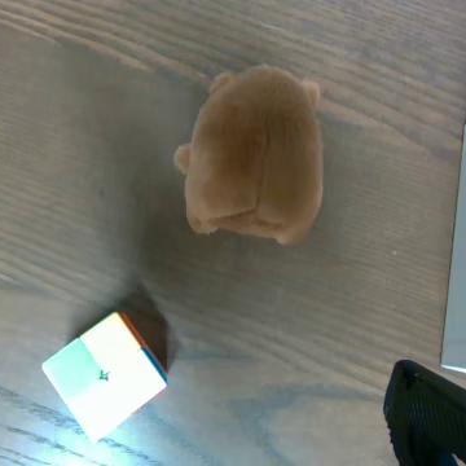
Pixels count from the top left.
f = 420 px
The real width of the small multicoloured cube is roughly 5.1 cm.
A gripper closing on the plush needs an opening of about 9.6 cm.
